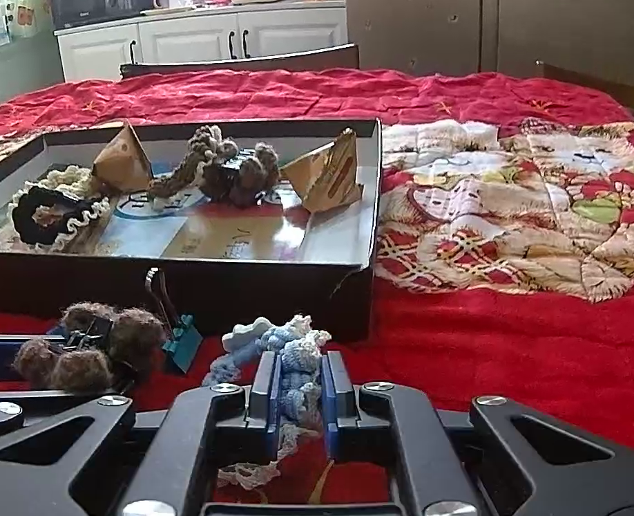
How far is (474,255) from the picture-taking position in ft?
0.956

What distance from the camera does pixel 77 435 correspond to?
0.078 metres

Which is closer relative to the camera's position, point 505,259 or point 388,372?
point 388,372

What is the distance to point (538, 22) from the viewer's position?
1273 millimetres

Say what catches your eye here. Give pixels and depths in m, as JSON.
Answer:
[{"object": "patchwork cat cloth", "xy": [548, 205], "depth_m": 0.343}, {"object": "brown fuzzy hair clip", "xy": [92, 351], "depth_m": 0.173}, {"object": "shallow black box", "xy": [140, 281], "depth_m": 0.231}, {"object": "blue binder clip", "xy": [181, 344], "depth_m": 0.228}, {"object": "light blue crochet scrunchie", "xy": [299, 378], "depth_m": 0.132}]

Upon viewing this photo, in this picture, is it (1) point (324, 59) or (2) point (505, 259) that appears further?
(1) point (324, 59)

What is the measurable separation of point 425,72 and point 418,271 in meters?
1.296

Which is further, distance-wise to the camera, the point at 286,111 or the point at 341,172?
the point at 286,111

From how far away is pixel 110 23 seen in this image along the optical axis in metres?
1.870

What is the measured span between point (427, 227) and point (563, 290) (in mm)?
99

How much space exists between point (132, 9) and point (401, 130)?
186.5cm

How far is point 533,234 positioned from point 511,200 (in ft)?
0.163

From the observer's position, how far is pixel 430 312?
24.8 cm

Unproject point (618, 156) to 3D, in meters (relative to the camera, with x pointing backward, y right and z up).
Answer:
(-0.414, 0.282, 0.091)

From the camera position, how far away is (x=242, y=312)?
0.763ft

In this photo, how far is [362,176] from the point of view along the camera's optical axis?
15.14 inches

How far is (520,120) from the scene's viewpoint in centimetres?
49.5

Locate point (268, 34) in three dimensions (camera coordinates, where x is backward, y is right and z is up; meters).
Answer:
(-1.807, -0.181, 0.840)
